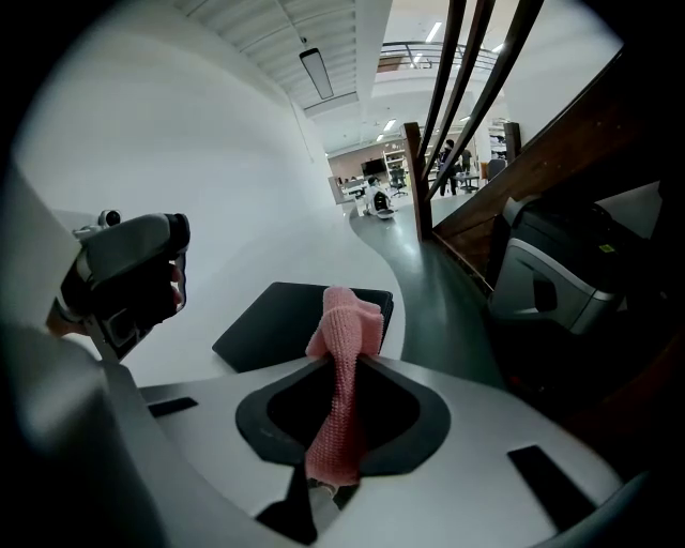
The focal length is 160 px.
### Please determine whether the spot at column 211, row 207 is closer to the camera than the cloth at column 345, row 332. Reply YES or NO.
NO.

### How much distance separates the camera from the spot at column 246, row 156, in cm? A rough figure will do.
79 cm.

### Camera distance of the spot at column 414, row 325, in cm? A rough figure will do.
99 cm.

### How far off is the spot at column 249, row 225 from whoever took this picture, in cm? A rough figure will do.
79 cm.

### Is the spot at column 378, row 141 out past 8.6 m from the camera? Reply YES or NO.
NO.

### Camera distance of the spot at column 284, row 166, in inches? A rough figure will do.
51 in.

